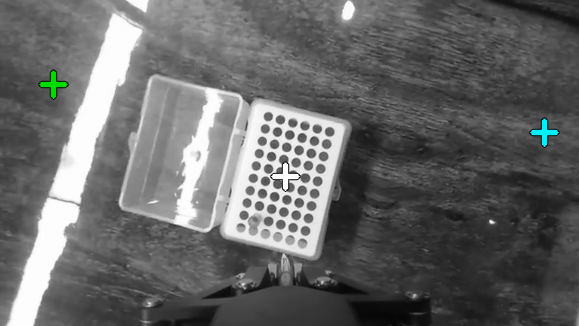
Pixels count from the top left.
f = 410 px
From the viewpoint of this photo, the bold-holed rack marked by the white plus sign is 13.2 in away.
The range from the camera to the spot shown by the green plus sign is 15.5 in.
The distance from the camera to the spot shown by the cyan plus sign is 15.4 in.
